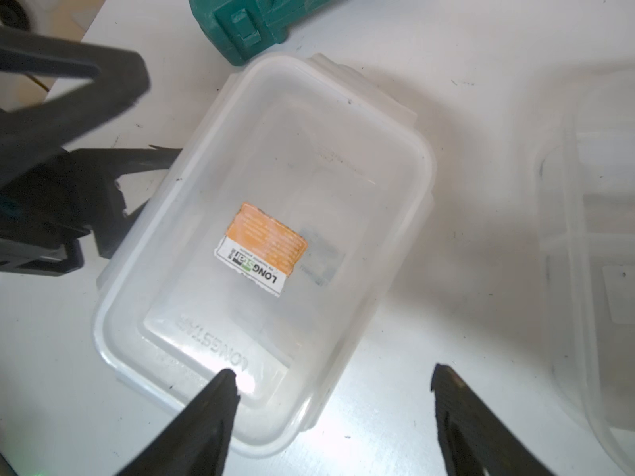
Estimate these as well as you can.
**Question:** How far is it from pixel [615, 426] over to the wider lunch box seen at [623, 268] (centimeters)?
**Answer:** about 9.4 cm

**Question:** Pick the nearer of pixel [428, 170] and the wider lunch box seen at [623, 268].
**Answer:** pixel [428, 170]

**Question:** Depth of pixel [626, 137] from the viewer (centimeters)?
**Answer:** about 18.6 cm

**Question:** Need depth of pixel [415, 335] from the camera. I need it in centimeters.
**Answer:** about 19.4 cm

